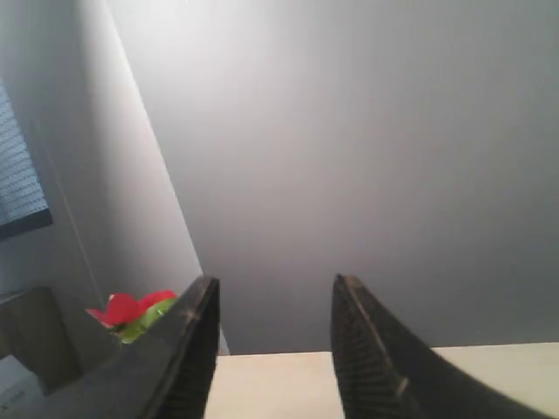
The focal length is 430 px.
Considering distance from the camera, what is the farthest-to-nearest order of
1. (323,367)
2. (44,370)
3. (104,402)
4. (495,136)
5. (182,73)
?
(44,370) → (182,73) → (495,136) → (323,367) → (104,402)

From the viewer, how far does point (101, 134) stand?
1.510m

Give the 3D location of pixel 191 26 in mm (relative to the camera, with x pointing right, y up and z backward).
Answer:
(-239, 457, -1194)

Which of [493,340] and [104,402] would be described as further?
[493,340]

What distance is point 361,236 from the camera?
1073mm

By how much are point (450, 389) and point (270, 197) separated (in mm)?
1121

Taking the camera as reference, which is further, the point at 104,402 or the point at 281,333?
the point at 281,333

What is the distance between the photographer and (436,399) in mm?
64

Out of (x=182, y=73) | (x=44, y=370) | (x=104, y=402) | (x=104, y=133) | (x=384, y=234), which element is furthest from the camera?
(x=44, y=370)

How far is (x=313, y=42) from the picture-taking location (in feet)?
3.390

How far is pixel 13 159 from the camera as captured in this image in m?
1.808

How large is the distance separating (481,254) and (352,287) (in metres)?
0.938

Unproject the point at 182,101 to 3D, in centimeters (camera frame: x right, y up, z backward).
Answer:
(-28.4, 26.7, -127.0)

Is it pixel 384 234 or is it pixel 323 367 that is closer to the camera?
pixel 323 367

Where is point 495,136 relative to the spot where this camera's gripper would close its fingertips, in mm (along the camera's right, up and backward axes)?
(442, 145, -763)

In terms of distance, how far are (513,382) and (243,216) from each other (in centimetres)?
80.1

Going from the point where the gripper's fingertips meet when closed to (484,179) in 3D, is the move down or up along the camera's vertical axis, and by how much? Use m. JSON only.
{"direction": "up", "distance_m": 0.059}

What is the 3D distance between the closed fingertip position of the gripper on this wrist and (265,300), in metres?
1.183

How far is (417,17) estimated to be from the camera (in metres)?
0.910

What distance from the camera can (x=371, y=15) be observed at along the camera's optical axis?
37.55 inches

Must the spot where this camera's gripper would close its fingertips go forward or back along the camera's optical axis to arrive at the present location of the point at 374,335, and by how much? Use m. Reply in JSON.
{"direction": "back", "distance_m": 0.035}

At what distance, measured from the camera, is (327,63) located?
1027 mm

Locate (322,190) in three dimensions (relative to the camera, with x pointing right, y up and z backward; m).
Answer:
(0.114, 0.004, -1.102)

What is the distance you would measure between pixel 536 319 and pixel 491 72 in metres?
0.520

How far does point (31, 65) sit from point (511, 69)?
1583 mm

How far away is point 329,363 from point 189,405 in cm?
74.5

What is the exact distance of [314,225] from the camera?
113.4cm
